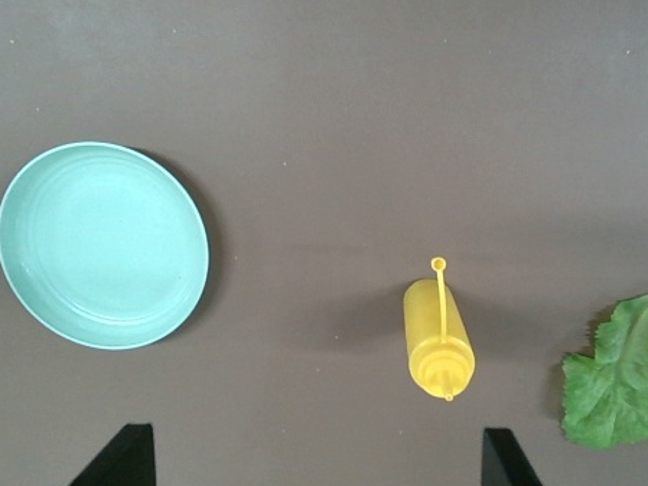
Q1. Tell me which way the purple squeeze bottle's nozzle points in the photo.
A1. The squeeze bottle is yellow, not purple, and its nozzle points towards the bottom of the photo.

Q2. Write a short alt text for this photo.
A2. Plate, squeeze bottle and leaf seen from above

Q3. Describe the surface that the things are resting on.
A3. A plain grey-brown flat surface

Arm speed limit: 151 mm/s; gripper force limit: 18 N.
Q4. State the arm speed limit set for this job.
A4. 151 mm/s

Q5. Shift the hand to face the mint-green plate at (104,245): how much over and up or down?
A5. 230 mm left / 9 mm up

